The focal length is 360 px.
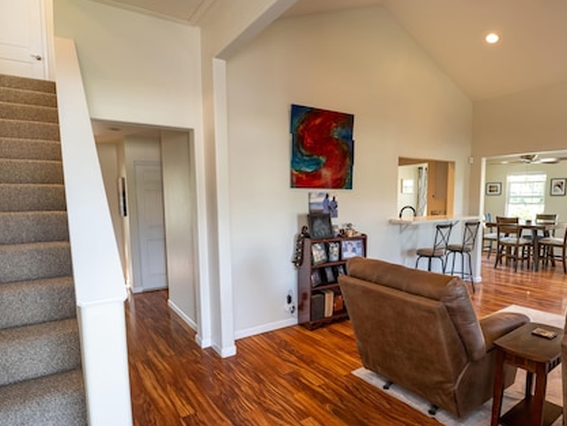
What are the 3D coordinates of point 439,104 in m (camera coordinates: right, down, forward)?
(2.49, -1.71, 5.70)

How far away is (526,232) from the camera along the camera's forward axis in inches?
327

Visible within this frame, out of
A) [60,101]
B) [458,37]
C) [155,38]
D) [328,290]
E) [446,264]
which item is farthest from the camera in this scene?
[446,264]

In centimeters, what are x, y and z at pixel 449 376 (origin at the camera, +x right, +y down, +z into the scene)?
(102, 100, 208)

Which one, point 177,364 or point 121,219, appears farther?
point 121,219

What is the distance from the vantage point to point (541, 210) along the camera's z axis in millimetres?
8626

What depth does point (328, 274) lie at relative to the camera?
14.0ft

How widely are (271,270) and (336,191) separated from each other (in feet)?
4.29

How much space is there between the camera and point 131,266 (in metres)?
5.75

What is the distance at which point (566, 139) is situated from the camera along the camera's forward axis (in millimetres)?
4984

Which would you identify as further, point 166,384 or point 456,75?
point 456,75

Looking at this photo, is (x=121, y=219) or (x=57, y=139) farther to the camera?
(x=121, y=219)

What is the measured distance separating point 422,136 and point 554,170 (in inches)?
208

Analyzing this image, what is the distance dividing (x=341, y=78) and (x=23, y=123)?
3282mm

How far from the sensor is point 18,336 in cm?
166

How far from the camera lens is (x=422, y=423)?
2.22 metres

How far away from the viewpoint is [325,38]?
4381 millimetres

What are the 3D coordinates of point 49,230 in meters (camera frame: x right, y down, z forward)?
(-1.41, 0.12, 2.29)

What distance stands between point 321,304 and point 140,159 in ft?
11.5

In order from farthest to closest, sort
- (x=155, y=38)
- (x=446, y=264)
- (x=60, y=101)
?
(x=446, y=264)
(x=155, y=38)
(x=60, y=101)

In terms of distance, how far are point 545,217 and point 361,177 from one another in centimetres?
593

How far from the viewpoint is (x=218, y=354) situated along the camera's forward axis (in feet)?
11.3

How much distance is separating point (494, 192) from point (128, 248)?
9.08 m
